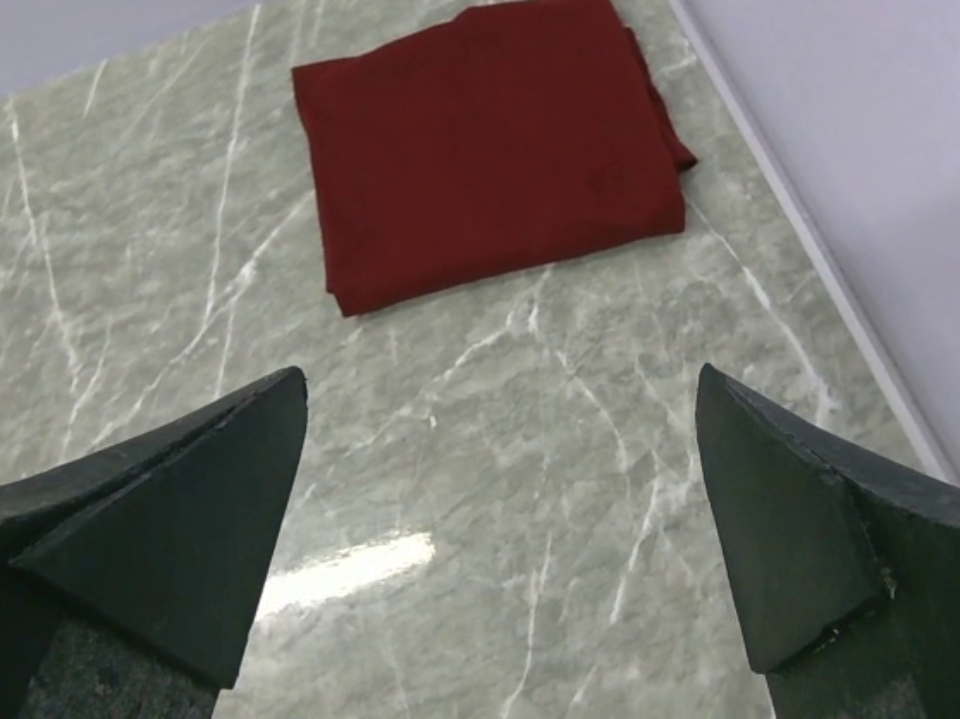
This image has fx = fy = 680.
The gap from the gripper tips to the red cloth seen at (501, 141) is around 34.2 cm.
